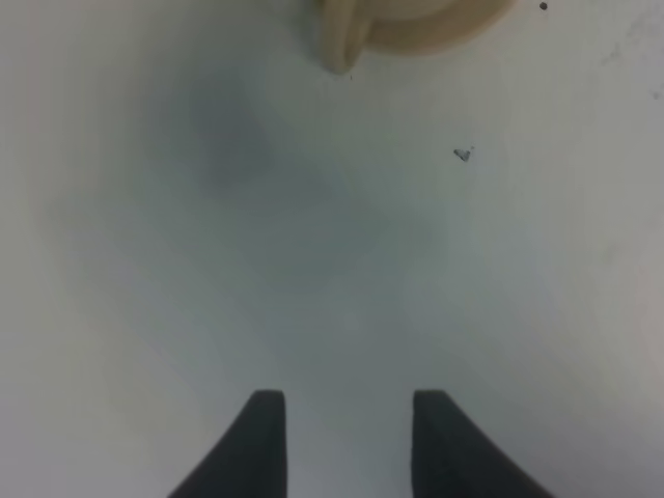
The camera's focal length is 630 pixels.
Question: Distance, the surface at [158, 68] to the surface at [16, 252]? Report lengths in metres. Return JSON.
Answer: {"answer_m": 0.118}

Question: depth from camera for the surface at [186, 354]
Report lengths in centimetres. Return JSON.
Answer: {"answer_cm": 30.8}

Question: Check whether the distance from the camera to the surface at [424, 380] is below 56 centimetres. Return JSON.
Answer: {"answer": true}

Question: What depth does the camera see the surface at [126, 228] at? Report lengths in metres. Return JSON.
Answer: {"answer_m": 0.305}

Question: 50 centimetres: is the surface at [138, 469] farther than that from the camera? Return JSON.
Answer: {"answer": false}

